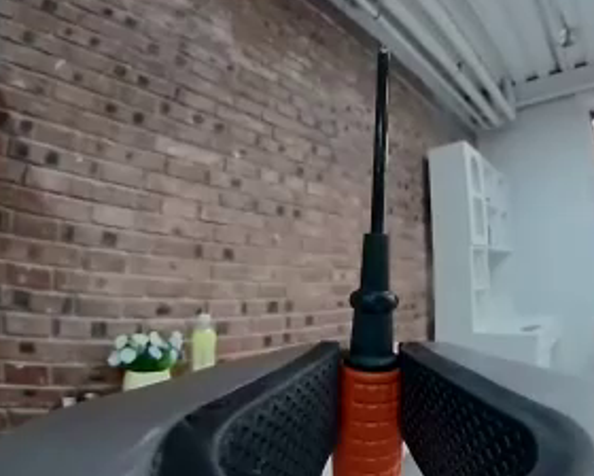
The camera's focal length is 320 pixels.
Would you say the surface at 472,143 or the screwdriver near 370,432 is farther from the camera?
The surface at 472,143
Would you say the surface at 474,166 or the surface at 168,185 is farther from the camera?
The surface at 474,166
Would you say the surface at 554,213 or the surface at 196,73 is farther from the camera?
The surface at 554,213
Would you say the surface at 573,243 or the surface at 374,406 is farther from the camera?
The surface at 573,243
Measure how far the surface at 474,166 and the surface at 168,185 are from each other.
Roughly 177 centimeters
distance the screwdriver near 370,432 and the surface at 554,213
Roughly 306 centimeters
